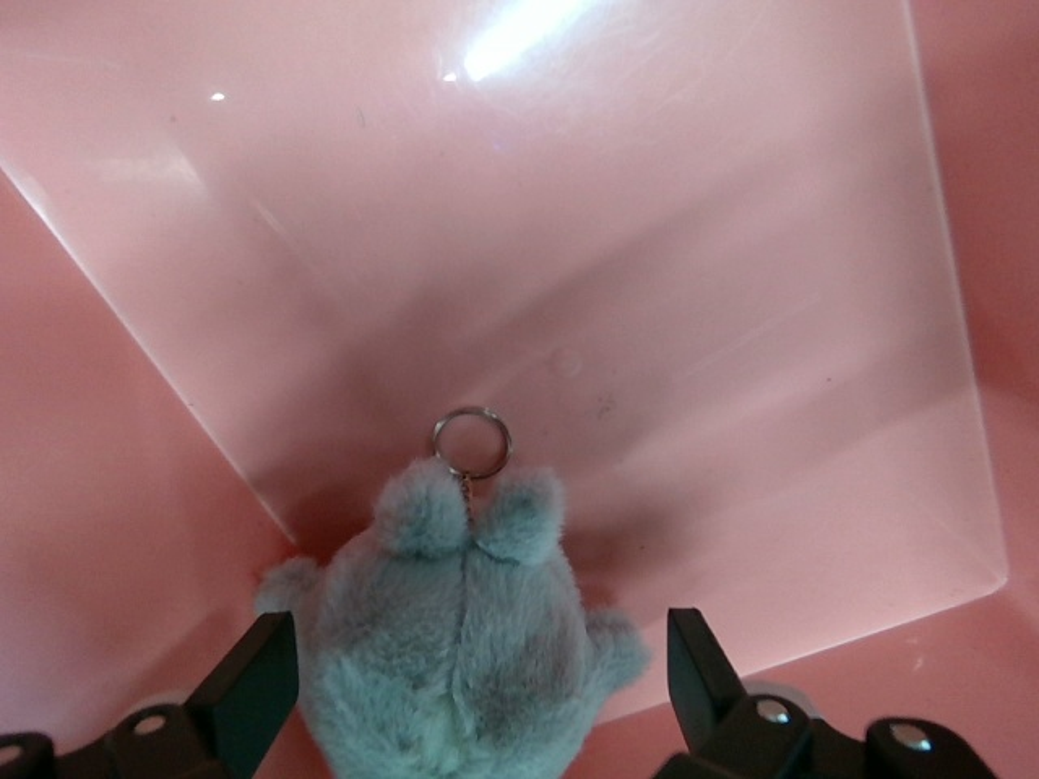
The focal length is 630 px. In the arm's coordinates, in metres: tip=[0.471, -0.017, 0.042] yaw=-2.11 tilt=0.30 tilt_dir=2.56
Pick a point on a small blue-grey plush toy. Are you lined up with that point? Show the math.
Small blue-grey plush toy: at (456, 661)
Going straight down, the gripper lands at: (481, 620)
Offset right in the image ≈ -0.005 m
Offset up in the image ≈ 0.001 m
Image right, in the arm's axes = (cos(yaw), sin(yaw)) = (cos(-2.11), sin(-2.11)) = (-0.513, -0.858)
Image up, in the arm's axes = (-sin(yaw), cos(yaw)) = (0.858, -0.513)
Move = offset right · image right + offset up · image up = -0.005 · (-0.513, -0.858) + 0.001 · (0.858, -0.513) = (0.003, 0.004) m
New position = tip + move = (0.471, -0.017) + (0.003, 0.004) = (0.474, -0.013) m
Length of the move = √(0.003² + 0.004²) = 0.005 m
Lined up (within 0.02 m)? 0.005 < 0.02, so yes
